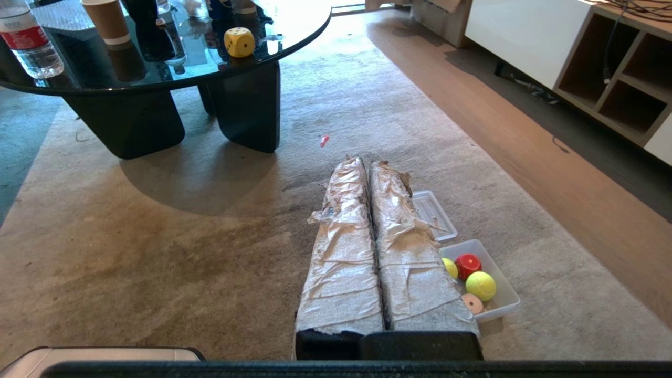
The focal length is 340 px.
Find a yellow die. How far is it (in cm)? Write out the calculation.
Pixel: (239, 38)
Edges: (224, 42), (254, 42)
Size in the image = 254 - 224 = 30 px
Actual size ~ 6.5 cm
Distance = focal length * actual size / size in the image = 340 * 6.5 / 30 = 73.7 cm
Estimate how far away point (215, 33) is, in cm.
86.9
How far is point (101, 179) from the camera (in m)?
1.12
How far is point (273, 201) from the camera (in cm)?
104.5
